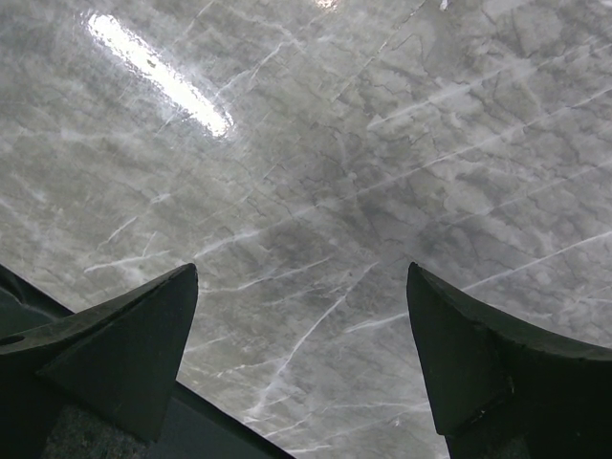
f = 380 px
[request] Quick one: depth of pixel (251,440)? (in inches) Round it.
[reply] about 10in
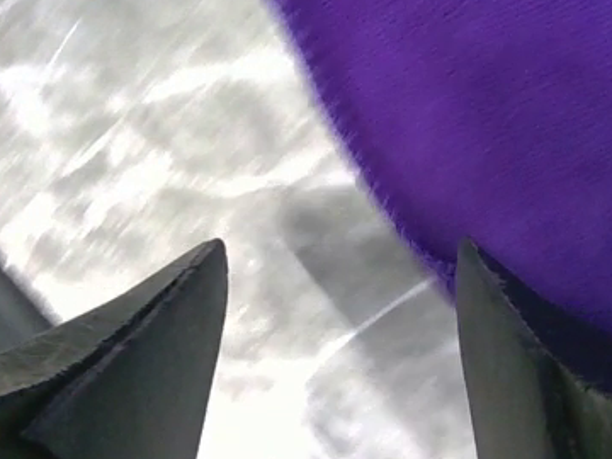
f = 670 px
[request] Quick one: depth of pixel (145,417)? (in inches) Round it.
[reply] about 4in
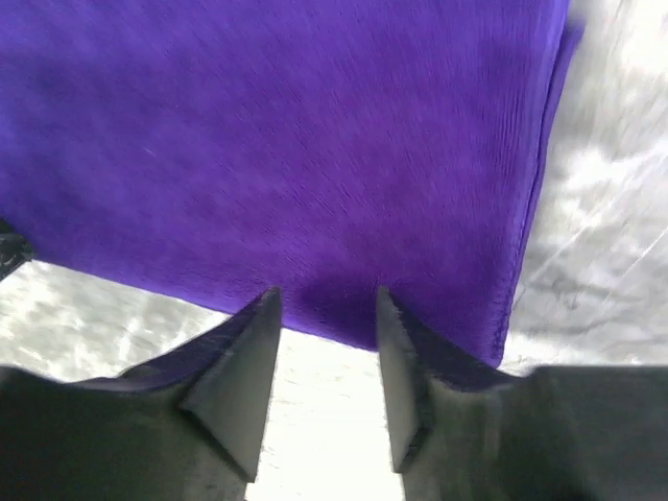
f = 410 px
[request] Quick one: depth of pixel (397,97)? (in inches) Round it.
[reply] about 6in
